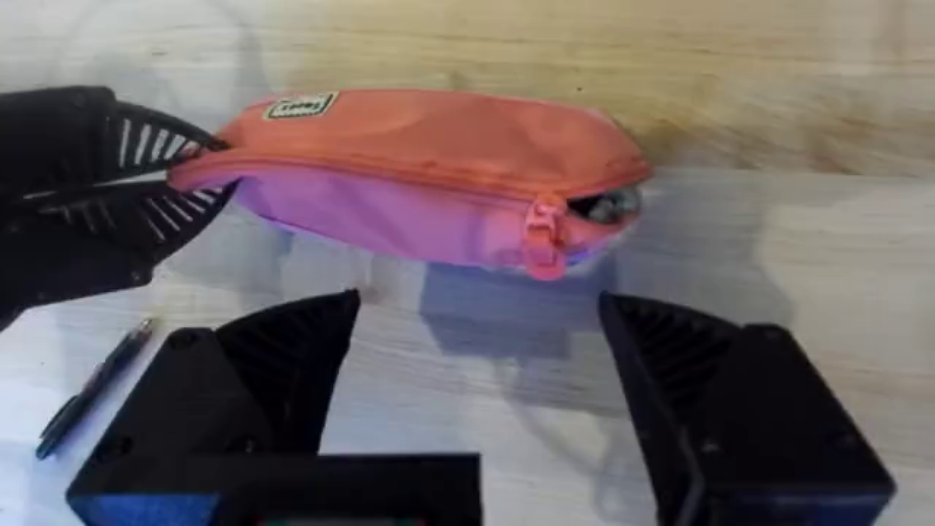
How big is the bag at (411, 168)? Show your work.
Actual size ≈ 19.8 cm
Edges: (221, 138), (632, 204)
Size in pixels = √((632 - 221)² + (204 - 138)²) = 416 px
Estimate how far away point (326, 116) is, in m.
0.255
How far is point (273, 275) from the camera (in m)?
0.336
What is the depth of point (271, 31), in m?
0.325
